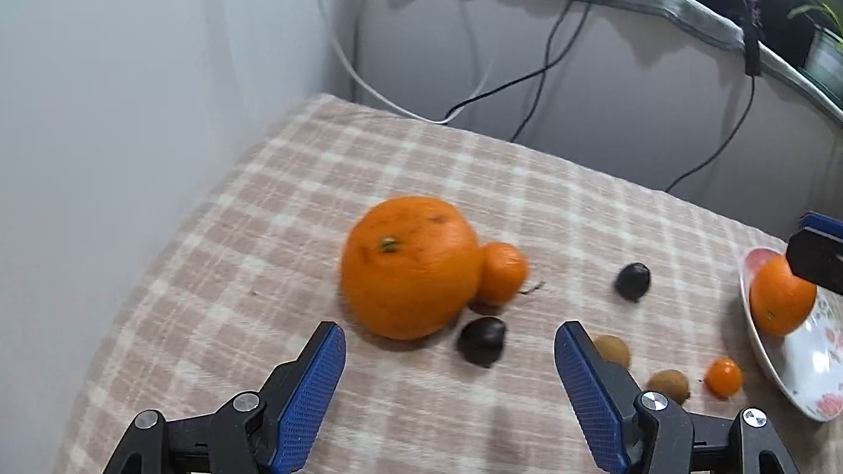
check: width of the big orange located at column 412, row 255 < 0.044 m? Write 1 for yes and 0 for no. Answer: 0
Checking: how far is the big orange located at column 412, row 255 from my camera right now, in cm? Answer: The depth is 16.3 cm.
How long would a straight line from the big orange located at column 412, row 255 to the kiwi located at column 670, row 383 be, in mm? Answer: Just about 157 mm.
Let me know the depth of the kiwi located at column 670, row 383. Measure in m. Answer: I'd say 0.167 m.
